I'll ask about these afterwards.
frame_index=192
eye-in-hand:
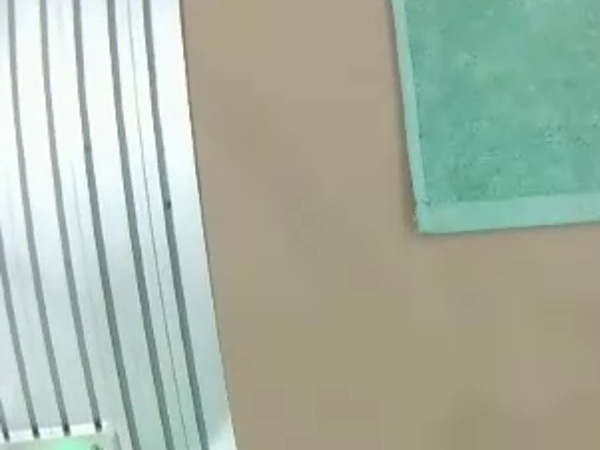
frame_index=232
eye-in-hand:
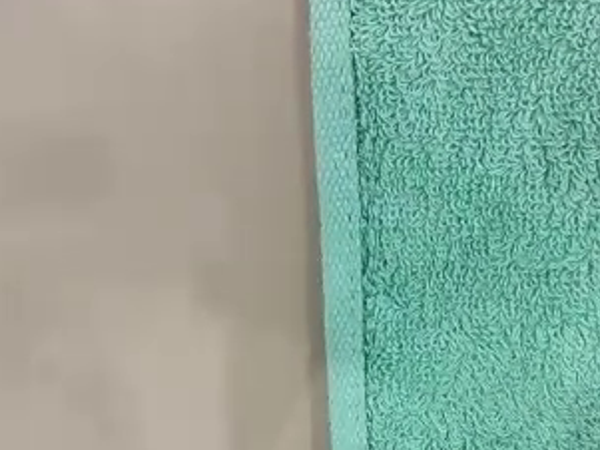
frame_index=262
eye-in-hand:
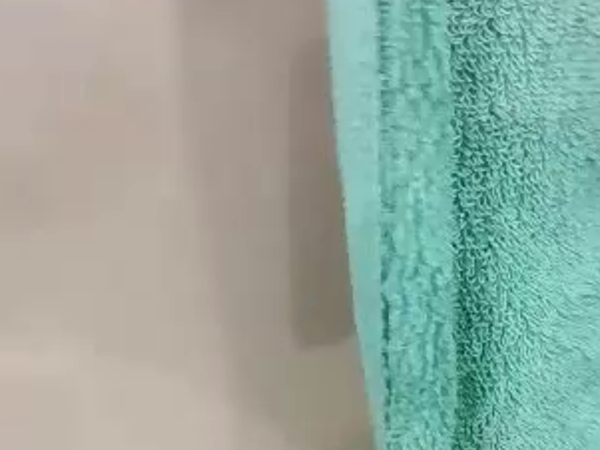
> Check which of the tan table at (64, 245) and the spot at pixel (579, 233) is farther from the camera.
The tan table at (64, 245)
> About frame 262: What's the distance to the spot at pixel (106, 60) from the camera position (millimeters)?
151 millimeters
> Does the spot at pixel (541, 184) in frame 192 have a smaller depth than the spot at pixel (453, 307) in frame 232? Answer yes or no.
No
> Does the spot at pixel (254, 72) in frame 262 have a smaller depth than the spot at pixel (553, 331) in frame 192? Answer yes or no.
Yes
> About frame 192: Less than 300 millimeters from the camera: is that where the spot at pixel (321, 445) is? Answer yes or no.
No
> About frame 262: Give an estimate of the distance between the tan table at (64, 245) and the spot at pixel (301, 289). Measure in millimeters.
57 millimeters
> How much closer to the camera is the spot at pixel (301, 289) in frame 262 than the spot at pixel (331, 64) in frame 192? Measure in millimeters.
276 millimeters
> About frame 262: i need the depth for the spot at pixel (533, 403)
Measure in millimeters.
143 millimeters
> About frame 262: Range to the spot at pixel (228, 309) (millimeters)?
162 millimeters
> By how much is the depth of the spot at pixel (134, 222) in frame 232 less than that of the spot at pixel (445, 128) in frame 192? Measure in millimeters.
289 millimeters
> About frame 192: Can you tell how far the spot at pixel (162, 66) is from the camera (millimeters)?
575 millimeters
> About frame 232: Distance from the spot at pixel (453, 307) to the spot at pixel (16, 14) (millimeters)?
107 millimeters
